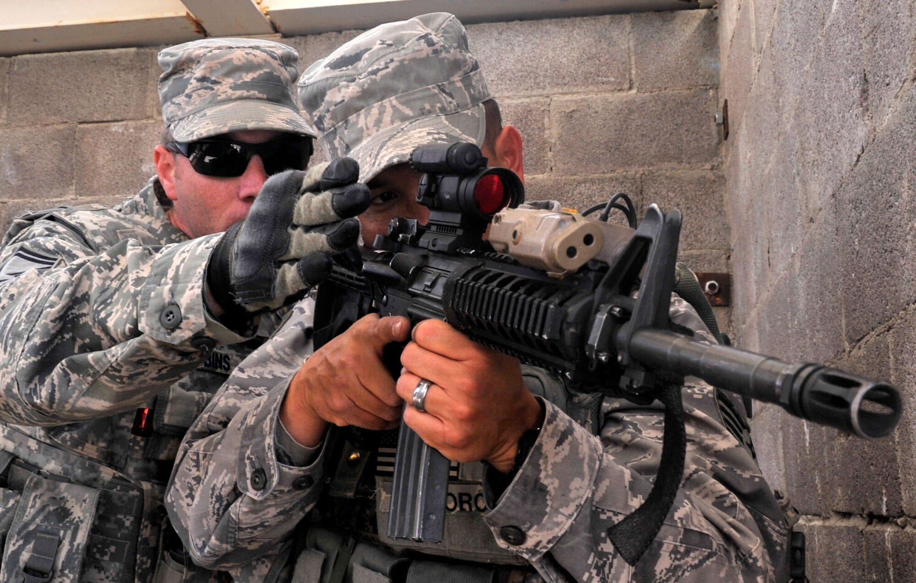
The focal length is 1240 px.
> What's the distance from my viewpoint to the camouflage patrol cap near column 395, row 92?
Approximately 135.2 cm
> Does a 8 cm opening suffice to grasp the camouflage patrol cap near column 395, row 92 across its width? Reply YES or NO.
NO
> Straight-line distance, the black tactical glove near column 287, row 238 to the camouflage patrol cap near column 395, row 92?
Approximately 36.8 cm
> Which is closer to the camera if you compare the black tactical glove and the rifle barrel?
The rifle barrel
